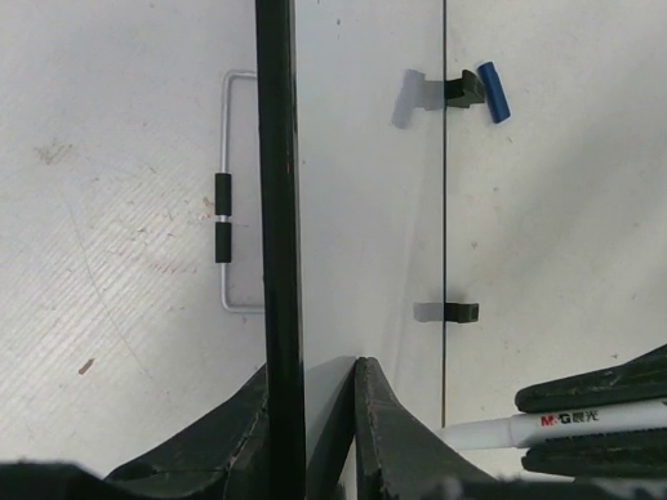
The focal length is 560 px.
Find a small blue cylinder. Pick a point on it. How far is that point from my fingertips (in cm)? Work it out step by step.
Where the fingertips would meet: pixel (323, 368), depth ≈ 14.9 cm
Small blue cylinder: pixel (494, 92), depth ≈ 39.2 cm
Forward = object depth − fingertip depth = 39.2 − 14.9 = 24.3 cm
Right of the fingertips ≈ 11.2 cm
Down from the fingertips ≈ -16.7 cm
Straight-line distance = √(forward² + right² + down²) = √(24.3² + 11.2² + (-16.7)²) = 31.5 cm
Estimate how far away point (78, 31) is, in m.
0.327
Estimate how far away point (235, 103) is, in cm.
35.4
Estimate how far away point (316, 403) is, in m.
0.106
